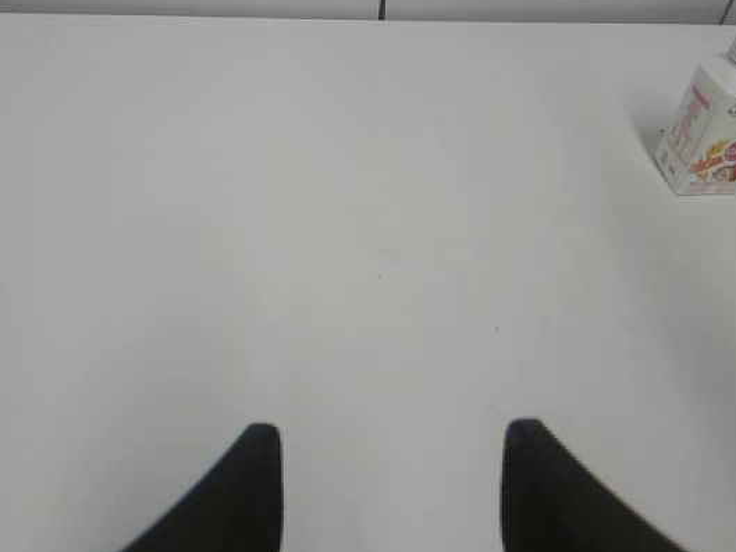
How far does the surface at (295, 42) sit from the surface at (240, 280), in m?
0.314 meters
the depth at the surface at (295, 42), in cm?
67.5 centimeters
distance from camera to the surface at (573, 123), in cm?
61.2 centimeters
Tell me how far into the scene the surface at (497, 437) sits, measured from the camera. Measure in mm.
395 millimeters
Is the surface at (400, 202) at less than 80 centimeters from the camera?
yes
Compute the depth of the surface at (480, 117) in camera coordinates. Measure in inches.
24.0 inches
